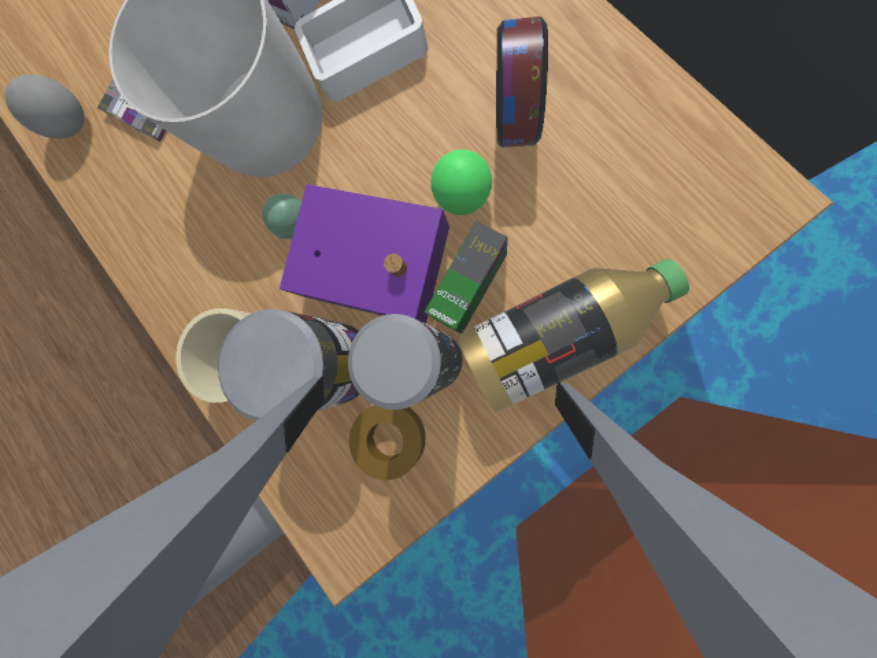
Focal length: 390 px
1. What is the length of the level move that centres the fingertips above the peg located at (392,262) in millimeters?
101
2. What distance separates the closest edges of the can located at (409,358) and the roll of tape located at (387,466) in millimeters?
20
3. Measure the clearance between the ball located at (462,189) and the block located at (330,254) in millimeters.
6
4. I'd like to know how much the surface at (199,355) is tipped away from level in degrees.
89
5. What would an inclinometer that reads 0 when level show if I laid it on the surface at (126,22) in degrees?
89
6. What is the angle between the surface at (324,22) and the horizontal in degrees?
89
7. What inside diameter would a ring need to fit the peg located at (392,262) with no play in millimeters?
15
